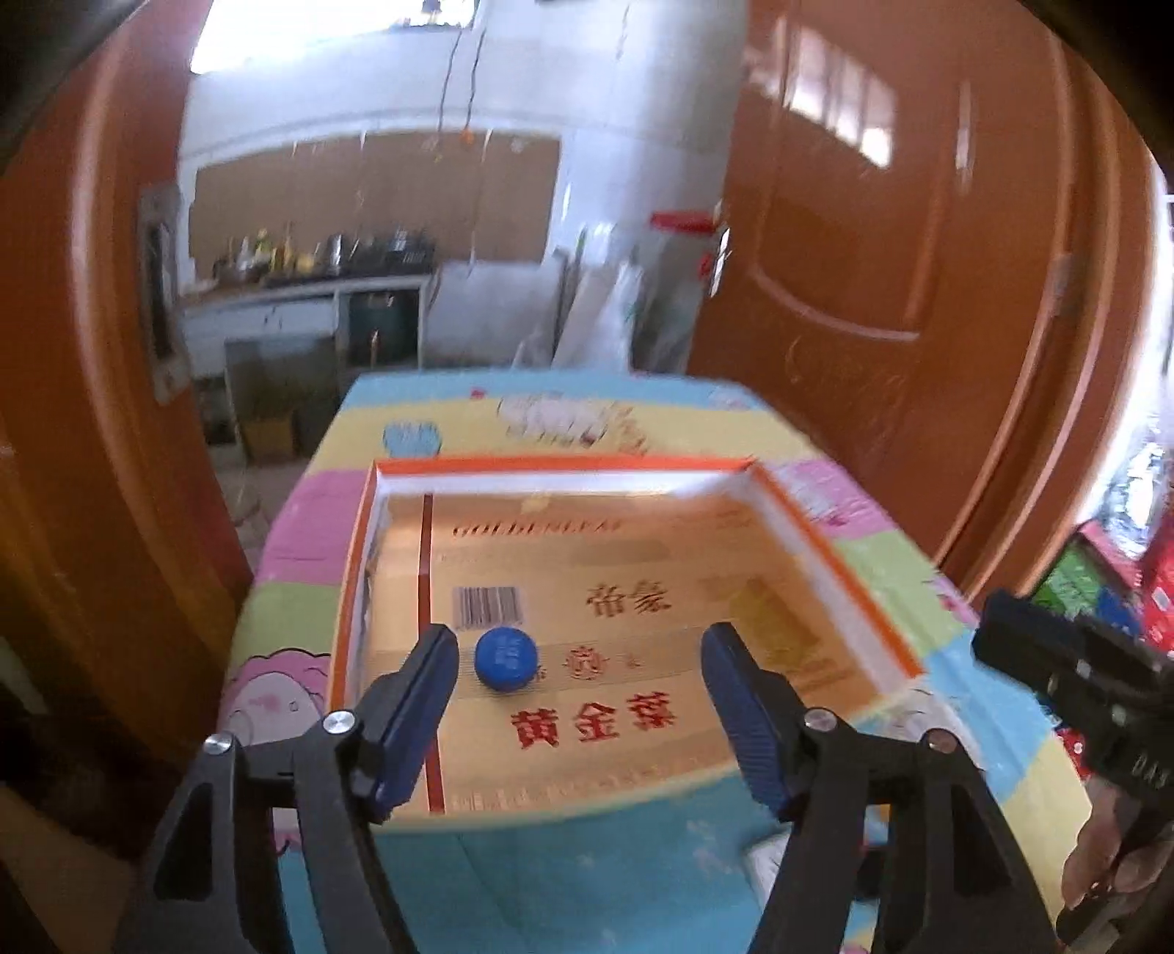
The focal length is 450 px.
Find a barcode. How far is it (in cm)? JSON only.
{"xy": [486, 606], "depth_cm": 23.3}
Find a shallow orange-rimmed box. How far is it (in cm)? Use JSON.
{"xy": [566, 464], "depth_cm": 32.1}
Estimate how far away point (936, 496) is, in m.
0.52
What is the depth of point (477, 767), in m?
0.17
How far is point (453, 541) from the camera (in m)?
0.27
